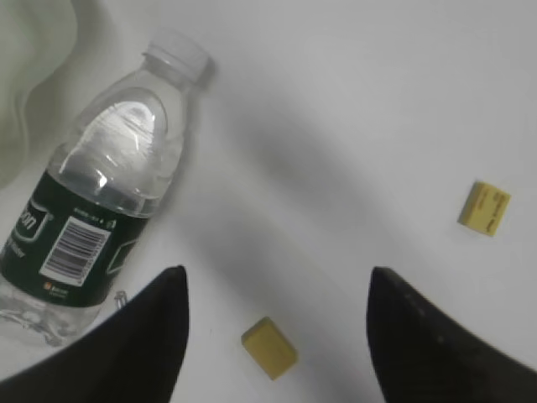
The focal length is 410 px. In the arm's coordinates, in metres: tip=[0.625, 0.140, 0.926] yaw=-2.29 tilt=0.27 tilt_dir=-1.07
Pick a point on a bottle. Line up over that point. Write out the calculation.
Bottle: at (105, 180)
Spot straight below the gripper: (251, 209)
Offset right in the picture ≈ -0.074 m
Offset up in the picture ≈ 0.024 m
Picture right, in the arm's axes = (cos(yaw), sin(yaw)) = (cos(-2.29), sin(-2.29)) = (-0.659, -0.752)
Picture up, in the arm's axes = (-sin(yaw), cos(yaw)) = (0.752, -0.659)
Move = offset right × picture right + offset up × picture up = -0.074 × (-0.659, -0.752) + 0.024 × (0.752, -0.659) = (0.067, 0.040) m
Target = tip + move = (0.625, 0.140) + (0.067, 0.040) = (0.692, 0.180) m
Length of the move = √(0.067² + 0.040²) = 0.078 m
Lined up to begin with (within 0.02 m)? 0.078 ≥ 0.02, so no
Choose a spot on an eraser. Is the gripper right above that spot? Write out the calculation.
Eraser: at (487, 201)
Spot straight below the gripper: (251, 209)
Offset right in the picture ≈ 0.155 m
Offset up in the picture ≈ 0.005 m
Picture right, in the arm's axes = (cos(yaw), sin(yaw)) = (cos(-2.29), sin(-2.29)) = (-0.659, -0.752)
Picture up, in the arm's axes = (-sin(yaw), cos(yaw)) = (0.752, -0.659)
Move = offset right × picture right + offset up × picture up = 0.155 × (-0.659, -0.752) + 0.005 × (0.752, -0.659) = (-0.098, -0.120) m
Target = tip + move = (0.625, 0.140) + (-0.098, -0.120) = (0.527, 0.020) m
Length of the move = √((-0.098)² + (-0.120)²) = 0.155 m
Lined up (within 0.02 m)? 0.155 ≥ 0.02, so no
